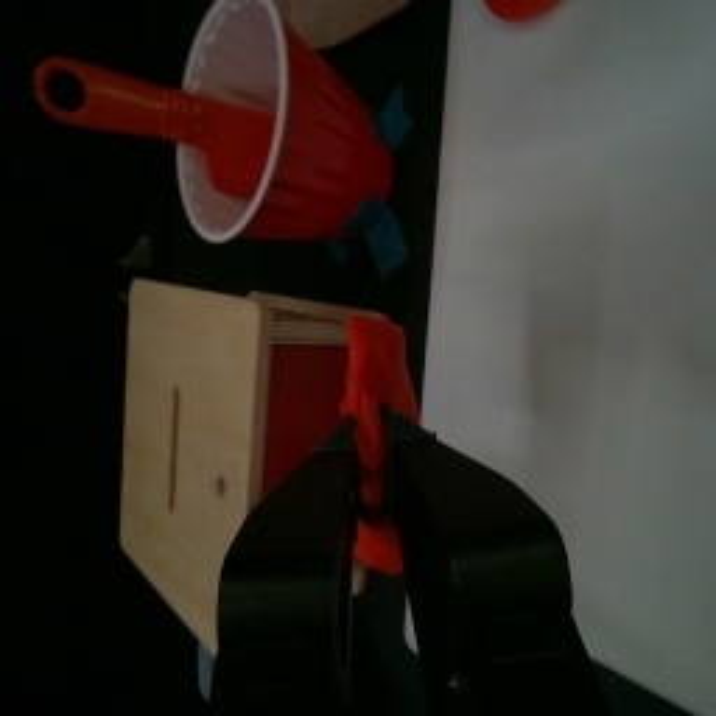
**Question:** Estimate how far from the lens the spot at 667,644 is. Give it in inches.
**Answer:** 7.7 in.

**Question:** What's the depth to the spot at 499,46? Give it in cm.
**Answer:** 24.4 cm.

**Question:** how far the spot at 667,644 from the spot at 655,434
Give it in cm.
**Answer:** 7.1 cm.

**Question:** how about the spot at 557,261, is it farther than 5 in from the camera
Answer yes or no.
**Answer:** Yes.

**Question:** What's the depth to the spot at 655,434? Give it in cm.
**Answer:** 20.0 cm.

